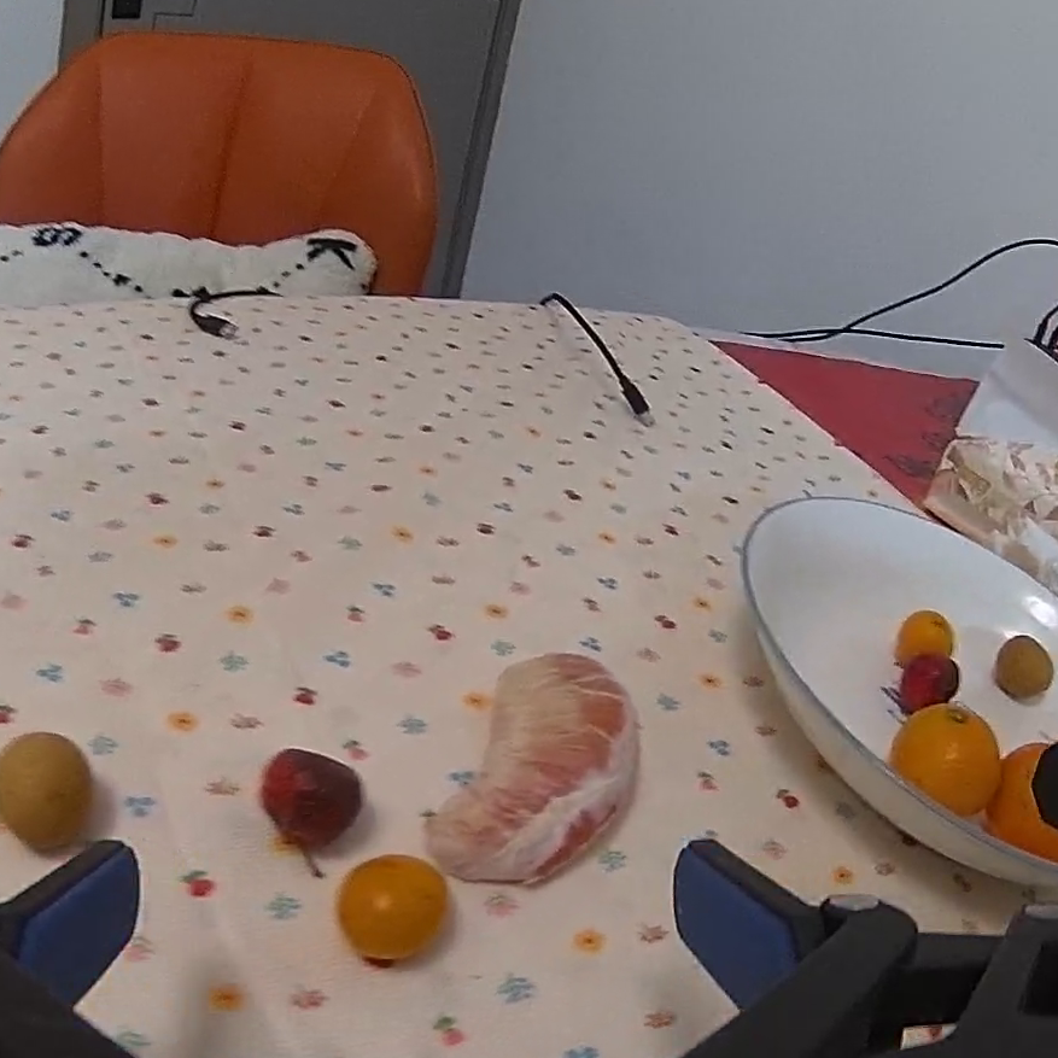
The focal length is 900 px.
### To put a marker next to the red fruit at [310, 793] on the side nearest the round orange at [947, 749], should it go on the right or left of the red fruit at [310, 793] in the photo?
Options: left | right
right

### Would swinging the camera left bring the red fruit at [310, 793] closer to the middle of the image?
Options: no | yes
yes

